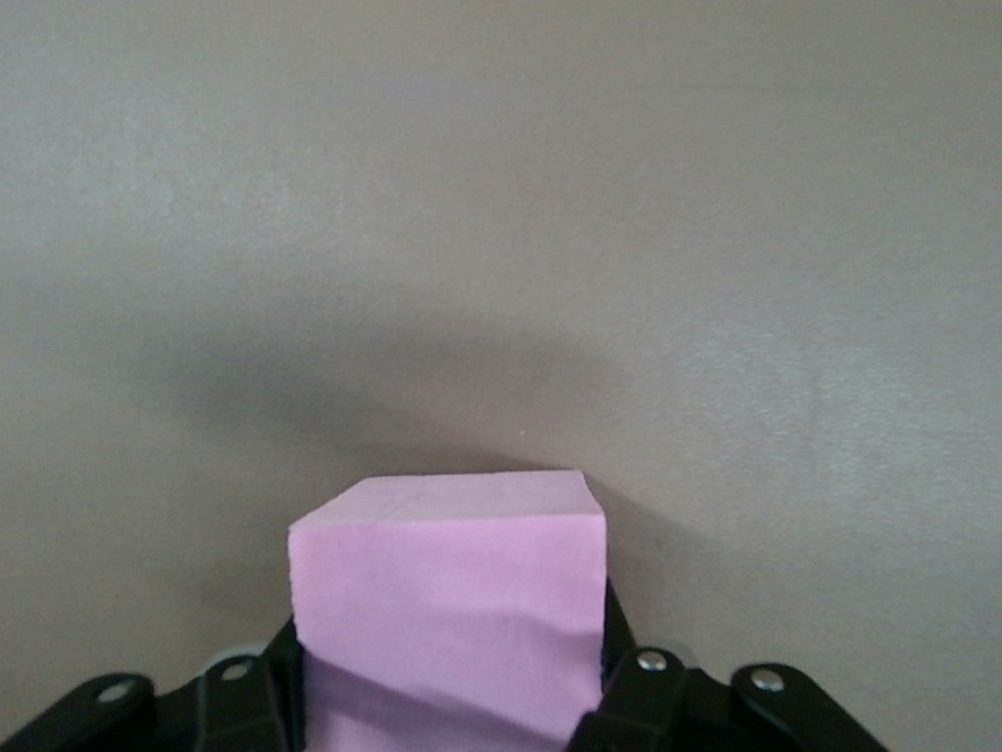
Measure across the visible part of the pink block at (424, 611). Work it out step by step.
True size ~ 6.2 cm
Edges: (295, 611), (603, 611)
Size in the image = 603 - 295 = 308 px
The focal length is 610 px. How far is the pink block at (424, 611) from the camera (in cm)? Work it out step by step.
Distance from the camera = focal length * true size / size in the image = 610 * 6.2 / 308 = 12.3 cm
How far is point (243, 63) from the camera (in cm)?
18.6
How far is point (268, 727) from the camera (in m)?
0.089
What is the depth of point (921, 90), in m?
0.164
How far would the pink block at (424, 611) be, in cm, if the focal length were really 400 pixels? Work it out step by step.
Distance from the camera = focal length * true size / size in the image = 400 * 6.2 / 308 = 8.1 cm
